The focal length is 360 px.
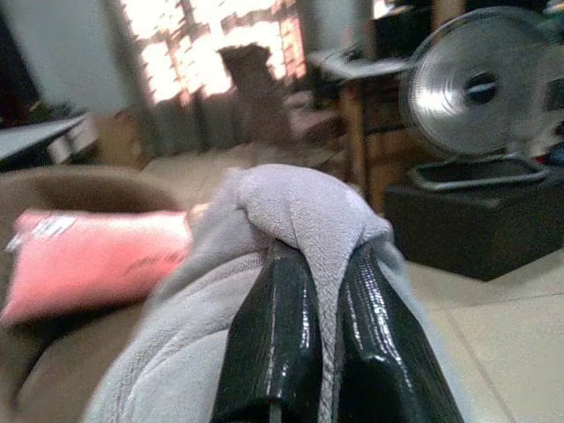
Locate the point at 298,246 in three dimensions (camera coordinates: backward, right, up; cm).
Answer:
(-8.0, 0.3, -0.8)

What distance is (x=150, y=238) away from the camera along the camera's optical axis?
32.43 inches

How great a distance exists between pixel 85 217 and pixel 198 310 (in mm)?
848

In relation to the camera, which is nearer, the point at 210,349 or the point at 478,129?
the point at 210,349

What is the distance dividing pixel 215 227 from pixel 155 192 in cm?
91.6

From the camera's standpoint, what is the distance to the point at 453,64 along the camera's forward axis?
1.102 metres

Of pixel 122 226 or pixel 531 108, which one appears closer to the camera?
pixel 122 226

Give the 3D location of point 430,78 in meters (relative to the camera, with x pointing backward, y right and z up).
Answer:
(-1.130, 0.454, 0.421)

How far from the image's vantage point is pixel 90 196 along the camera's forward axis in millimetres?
916

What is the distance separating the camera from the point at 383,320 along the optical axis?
6.1 cm

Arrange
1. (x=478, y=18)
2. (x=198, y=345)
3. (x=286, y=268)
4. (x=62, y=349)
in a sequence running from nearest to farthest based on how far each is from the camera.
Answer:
(x=286, y=268) < (x=198, y=345) < (x=62, y=349) < (x=478, y=18)

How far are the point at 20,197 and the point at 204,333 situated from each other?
96.6 centimetres

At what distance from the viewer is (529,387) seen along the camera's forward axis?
878 millimetres

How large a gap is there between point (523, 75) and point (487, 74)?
9.6cm

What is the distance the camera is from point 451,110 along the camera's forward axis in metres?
1.130

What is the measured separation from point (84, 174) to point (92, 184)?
0.037 meters

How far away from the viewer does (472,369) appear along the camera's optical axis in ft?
3.055

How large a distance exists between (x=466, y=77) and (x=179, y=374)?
1.250 meters

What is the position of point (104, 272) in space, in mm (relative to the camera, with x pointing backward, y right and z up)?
(-749, -382, -127)

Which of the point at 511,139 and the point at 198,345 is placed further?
the point at 511,139

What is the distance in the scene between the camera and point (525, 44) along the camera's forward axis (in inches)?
40.76

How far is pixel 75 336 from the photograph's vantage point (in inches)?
30.76

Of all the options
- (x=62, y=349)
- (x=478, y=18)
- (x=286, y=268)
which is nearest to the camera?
(x=286, y=268)
